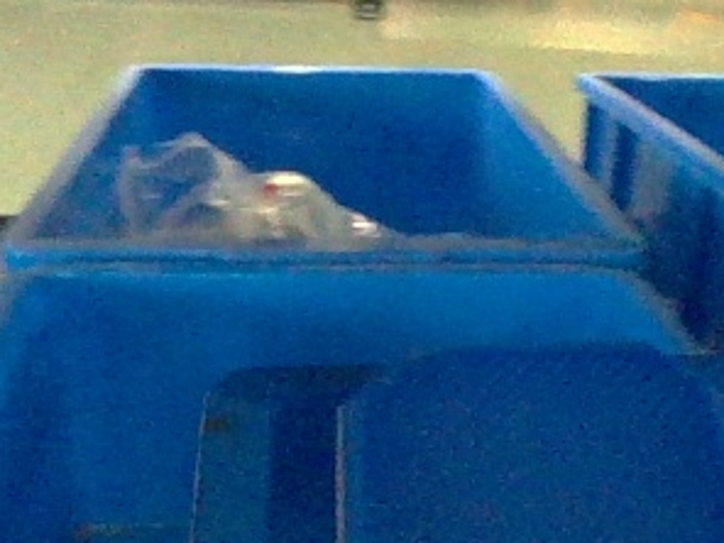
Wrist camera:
Between the spot at (664, 536) and the spot at (55, 282), the one lying at greater depth is the spot at (55, 282).
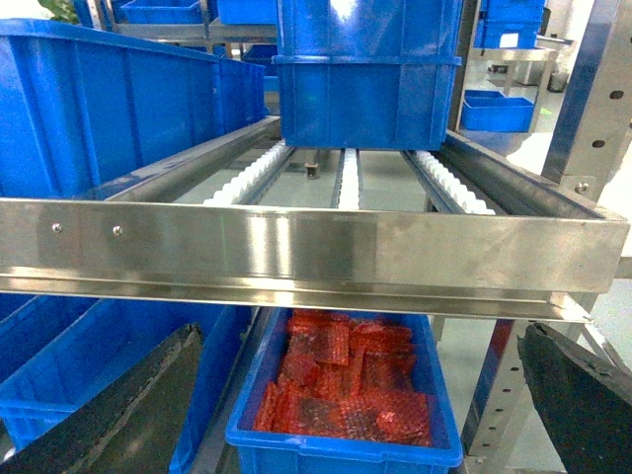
Between the spot at (141, 434) and the spot at (253, 330), the one lying at greater depth is the spot at (253, 330).
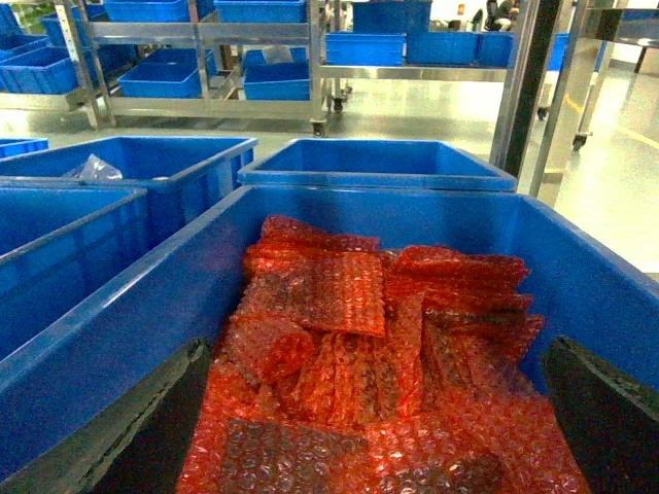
Between the spot at (587, 461) and the spot at (437, 149), the one lying at greater depth is the spot at (437, 149).
